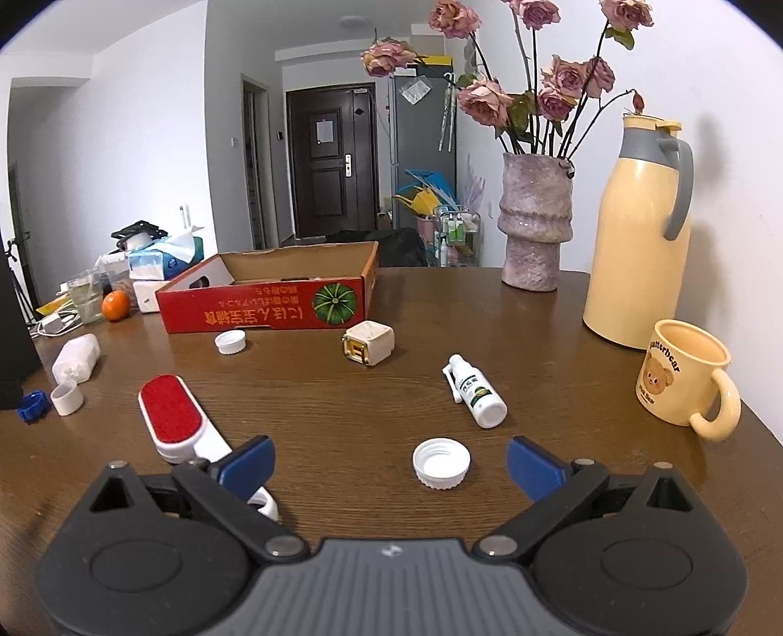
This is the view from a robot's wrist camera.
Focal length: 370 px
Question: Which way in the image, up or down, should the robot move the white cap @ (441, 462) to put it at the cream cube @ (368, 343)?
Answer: up

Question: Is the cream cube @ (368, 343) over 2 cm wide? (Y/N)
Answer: Y

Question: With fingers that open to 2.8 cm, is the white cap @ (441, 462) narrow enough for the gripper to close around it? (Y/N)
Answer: N

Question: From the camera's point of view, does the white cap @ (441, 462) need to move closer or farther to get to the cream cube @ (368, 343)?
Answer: farther

